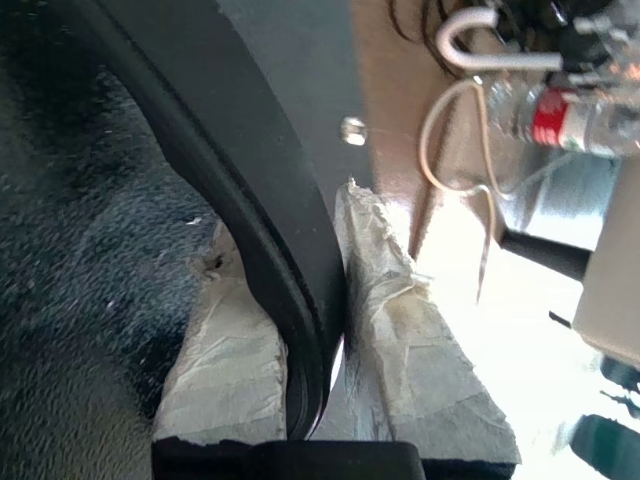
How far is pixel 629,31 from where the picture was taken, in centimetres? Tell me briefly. The depth of pixel 629,31 is 46.0 centimetres.
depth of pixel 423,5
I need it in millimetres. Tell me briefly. The camera is separated from pixel 423,5 by 545 millimetres.
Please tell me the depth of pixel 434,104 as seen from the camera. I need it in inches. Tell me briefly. From the viewpoint of this photo, pixel 434,104 is 24.8 inches away.
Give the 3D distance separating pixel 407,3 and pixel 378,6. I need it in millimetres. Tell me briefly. The distance separating pixel 407,3 and pixel 378,6 is roughly 47 millimetres.
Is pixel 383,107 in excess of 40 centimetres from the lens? Yep
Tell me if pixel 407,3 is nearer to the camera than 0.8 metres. Yep
